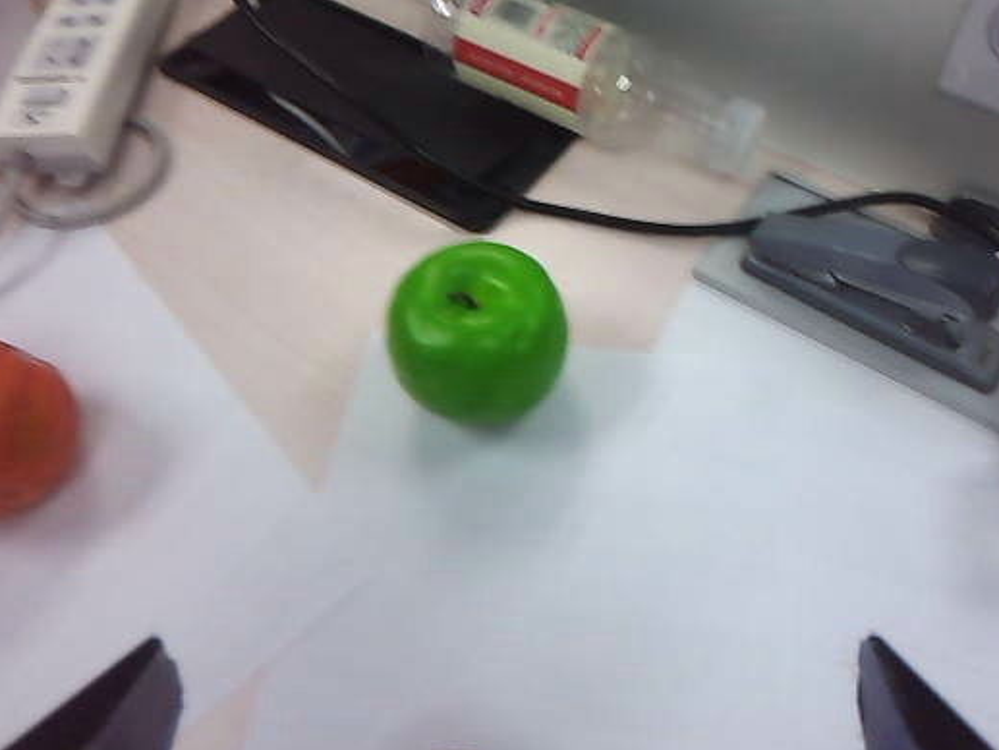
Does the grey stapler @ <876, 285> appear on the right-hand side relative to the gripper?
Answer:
Yes.
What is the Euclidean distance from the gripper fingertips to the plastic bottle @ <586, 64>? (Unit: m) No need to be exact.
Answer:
0.42 m.
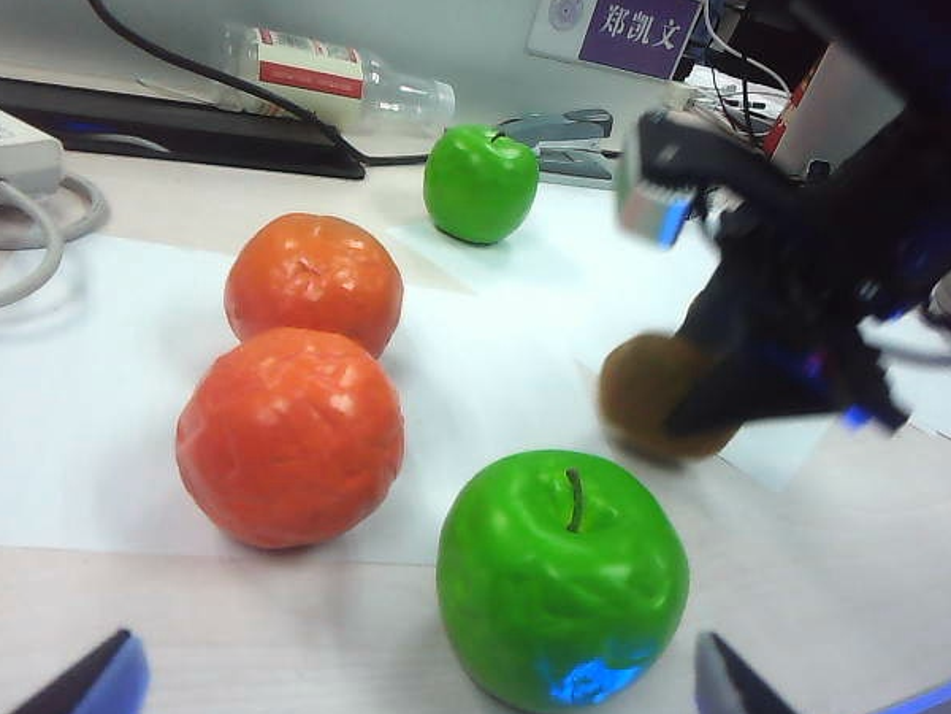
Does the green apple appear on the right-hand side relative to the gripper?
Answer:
Yes.
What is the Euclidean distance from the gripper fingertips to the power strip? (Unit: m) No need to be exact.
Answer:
0.39 m.
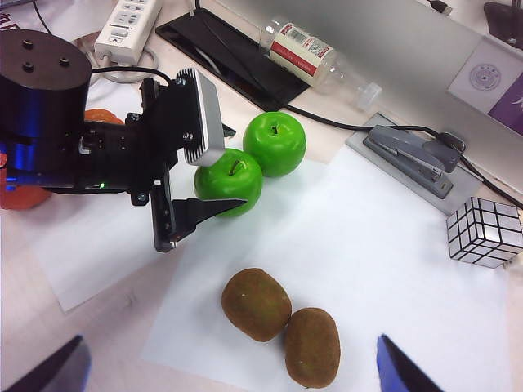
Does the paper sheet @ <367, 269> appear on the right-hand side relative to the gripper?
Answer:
Yes.
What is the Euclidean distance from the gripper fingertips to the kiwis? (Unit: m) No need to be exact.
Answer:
0.27 m.
